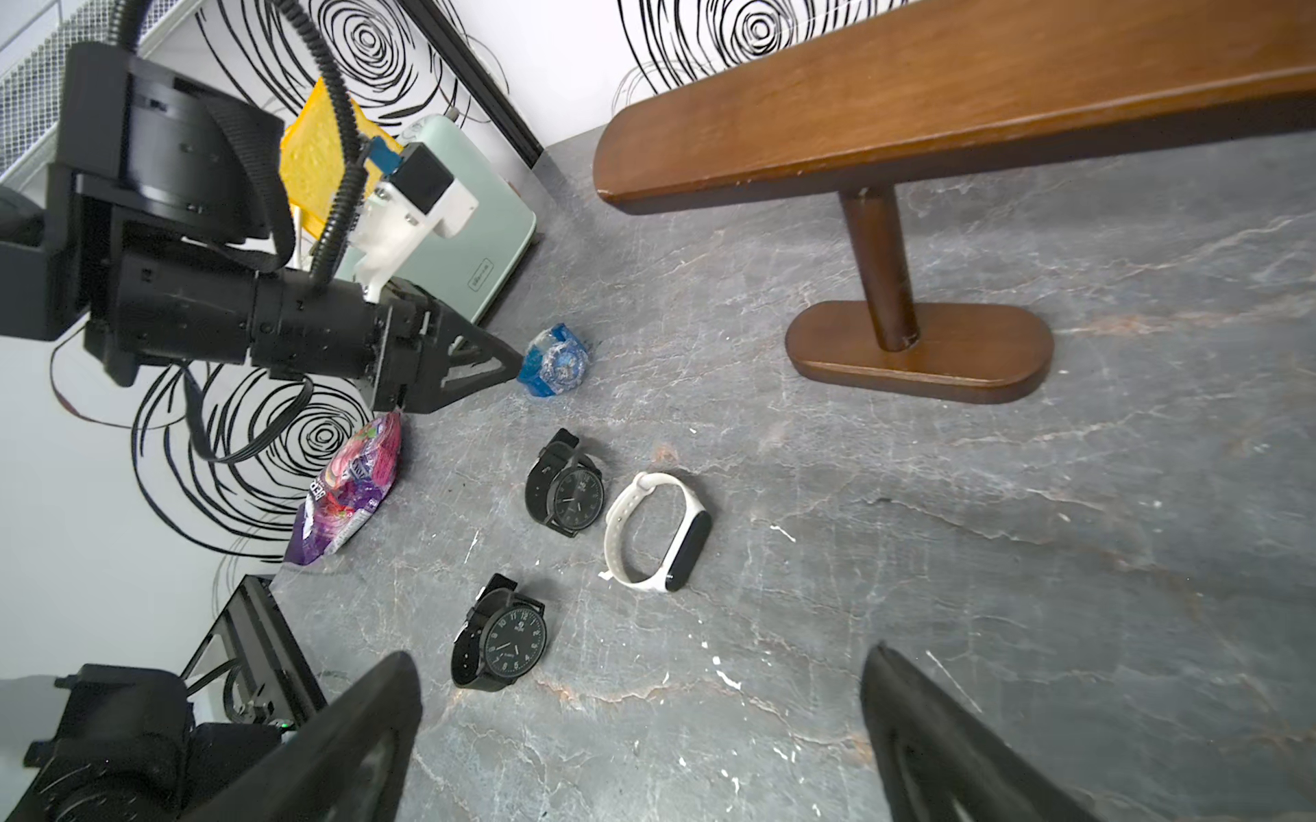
Input: Let's figure out how wide the purple snack bag at (345, 494) is.
[A] 1.3 in
[B] 0.6 in
[C] 2.8 in
[D] 5.8 in
Output: [C] 2.8 in
Input: Give an estimate of the distance between the dark brown wooden stand at (961, 352) and the black watch at (564, 483).
[A] 14.7 in
[B] 23.4 in
[C] 9.2 in
Output: [C] 9.2 in
Input: farther from camera: the purple snack bag at (345, 494) or the dark brown wooden stand at (961, 352)?
[A] the dark brown wooden stand
[B] the purple snack bag
Output: [B] the purple snack bag
